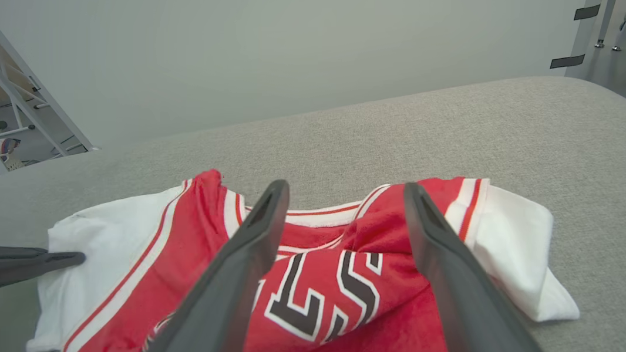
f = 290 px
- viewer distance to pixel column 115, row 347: 196 mm
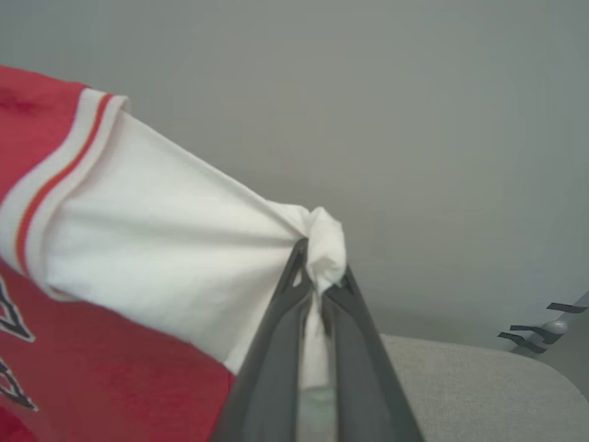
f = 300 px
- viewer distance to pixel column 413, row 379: 342 mm
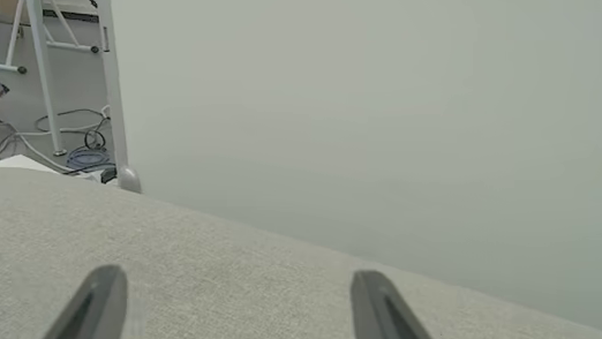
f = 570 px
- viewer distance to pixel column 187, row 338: 337 mm
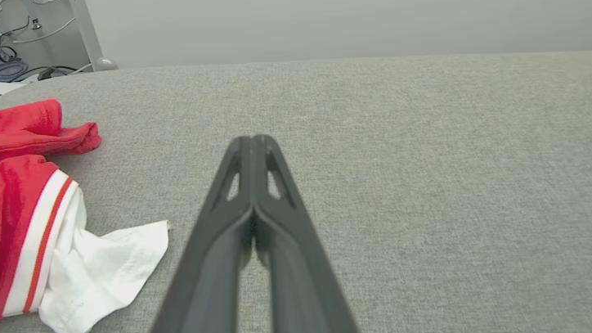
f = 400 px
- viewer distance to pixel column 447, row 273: 253 mm
